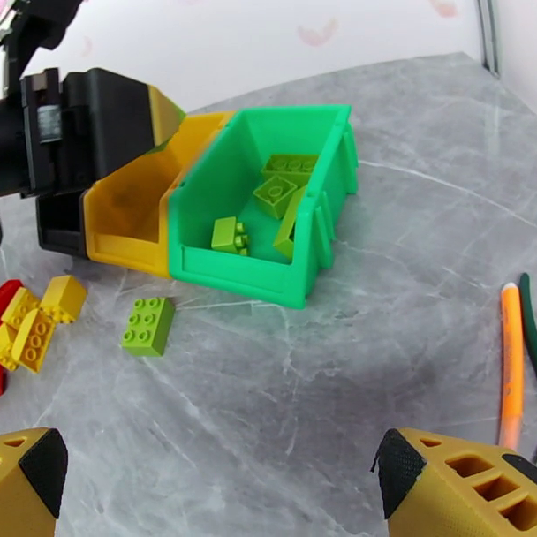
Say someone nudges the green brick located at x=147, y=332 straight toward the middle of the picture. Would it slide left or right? Right.
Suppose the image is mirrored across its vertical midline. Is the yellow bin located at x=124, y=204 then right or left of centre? Right.
